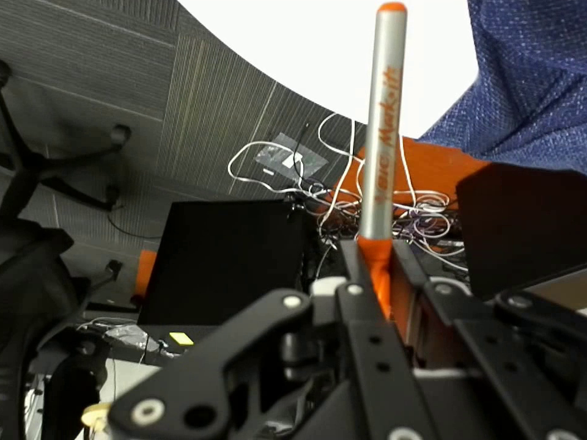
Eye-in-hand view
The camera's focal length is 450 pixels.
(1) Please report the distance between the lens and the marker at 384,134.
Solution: Approximately 15.1 centimetres.
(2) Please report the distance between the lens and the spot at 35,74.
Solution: Approximately 127.3 centimetres.
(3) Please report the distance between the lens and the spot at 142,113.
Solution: Approximately 139.9 centimetres.
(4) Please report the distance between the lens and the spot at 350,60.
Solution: Approximately 31.3 centimetres.
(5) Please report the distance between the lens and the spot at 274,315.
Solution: Approximately 11.4 centimetres.
